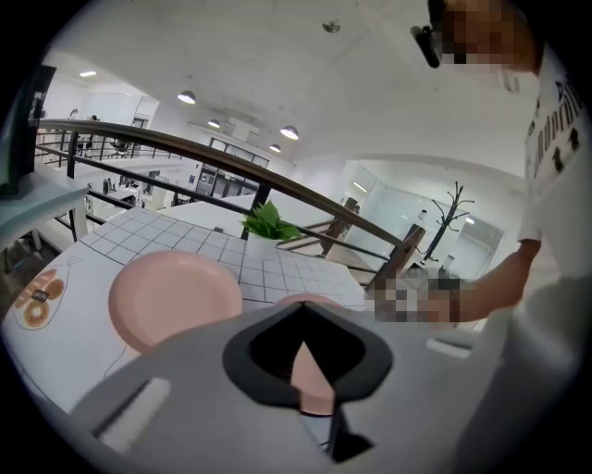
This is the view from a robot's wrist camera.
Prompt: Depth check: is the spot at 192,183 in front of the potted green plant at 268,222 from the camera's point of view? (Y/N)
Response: N

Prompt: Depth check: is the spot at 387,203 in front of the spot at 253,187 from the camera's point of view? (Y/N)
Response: Y

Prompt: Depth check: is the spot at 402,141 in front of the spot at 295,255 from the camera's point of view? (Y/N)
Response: N

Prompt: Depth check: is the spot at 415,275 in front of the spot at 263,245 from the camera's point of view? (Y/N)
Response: Y

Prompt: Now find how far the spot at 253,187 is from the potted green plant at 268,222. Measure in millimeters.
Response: 7321mm

